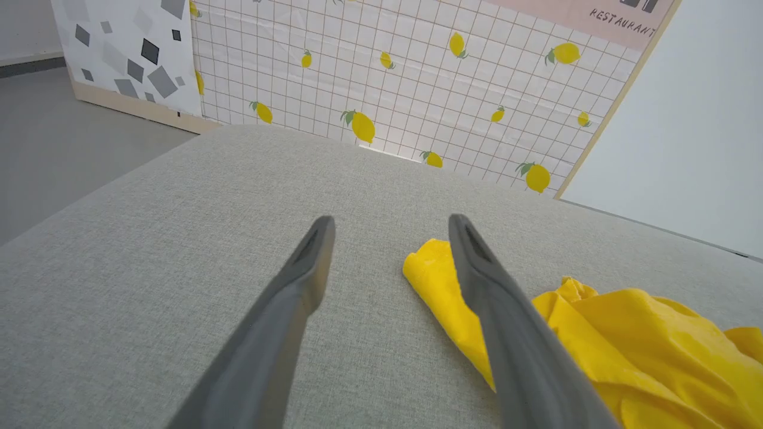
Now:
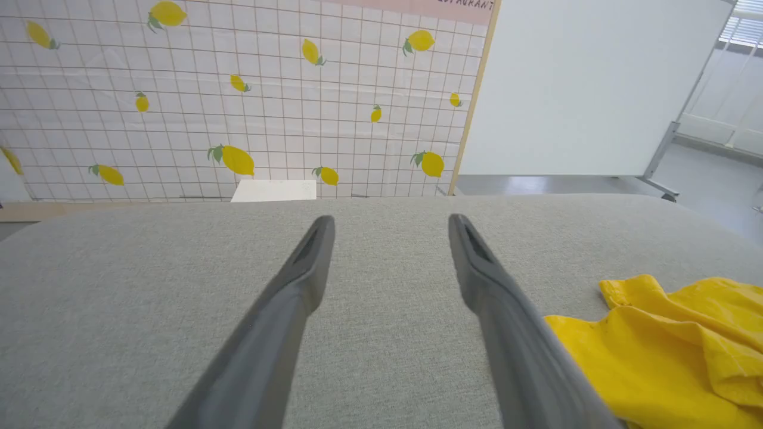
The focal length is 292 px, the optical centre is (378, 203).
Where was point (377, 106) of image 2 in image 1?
[501, 107]
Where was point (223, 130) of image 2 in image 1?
[360, 98]
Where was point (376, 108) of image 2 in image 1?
[500, 109]
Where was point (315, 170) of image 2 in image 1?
[423, 153]
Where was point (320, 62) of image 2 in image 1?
[462, 55]
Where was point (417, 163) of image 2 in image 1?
[522, 173]
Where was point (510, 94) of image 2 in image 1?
[644, 129]
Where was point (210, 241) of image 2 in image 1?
[366, 168]
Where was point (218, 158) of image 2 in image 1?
[348, 121]
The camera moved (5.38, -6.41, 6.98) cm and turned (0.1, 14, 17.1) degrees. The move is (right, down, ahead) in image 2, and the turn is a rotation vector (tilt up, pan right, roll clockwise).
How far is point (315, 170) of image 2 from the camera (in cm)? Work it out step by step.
Same point in image 1: (423, 153)
Lens distortion: small
Without the rotation = (423, 153) rotated by (-0.1, -14, -17.1) degrees = (336, 153)
Disparity in x = 336 - 315 = 21 px
Pixels from centre = 336 - 378 = -42 px
Depth = (focal length × move right - pixels from centre × move ahead) / disparity = (292 × 5.38 - (-42) × 6.98) / 21 = (1570.96 - (-293.16)) / 21 = 1864.12 / 21 = 88.8 cm
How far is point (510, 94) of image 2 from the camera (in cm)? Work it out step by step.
Same point in image 1: (644, 129)
Lens distortion: too large to triangulate
Depth by eye ≈ 102.4 cm
